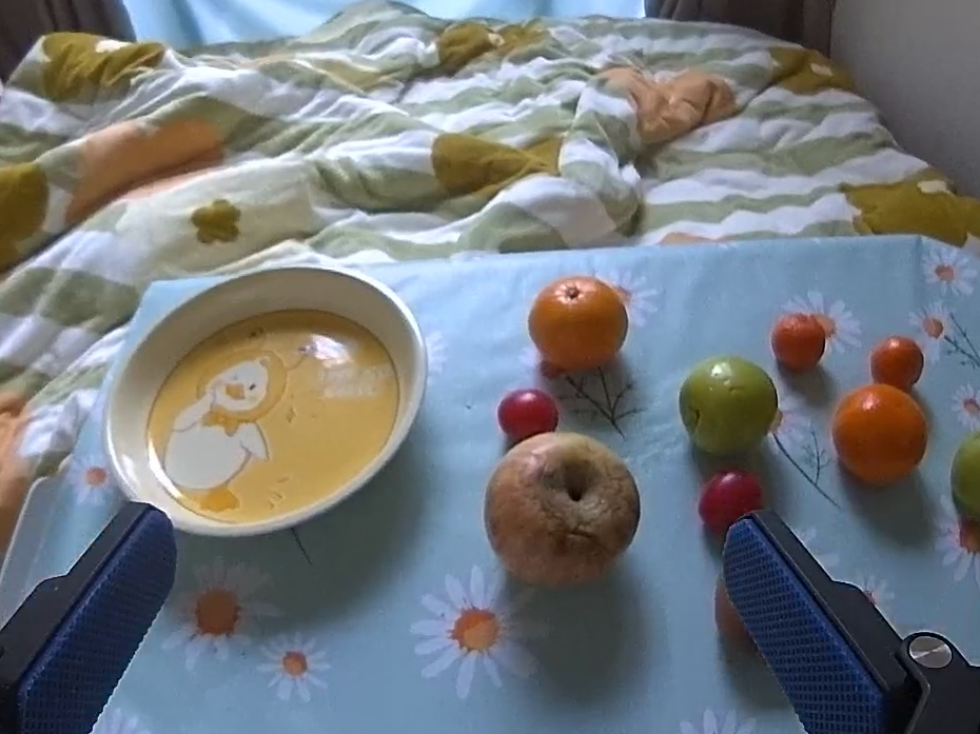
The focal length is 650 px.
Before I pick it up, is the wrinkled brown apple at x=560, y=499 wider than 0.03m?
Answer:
yes
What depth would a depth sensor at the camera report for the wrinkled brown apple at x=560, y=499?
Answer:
0.27m
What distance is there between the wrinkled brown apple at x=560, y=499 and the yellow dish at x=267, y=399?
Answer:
0.20m
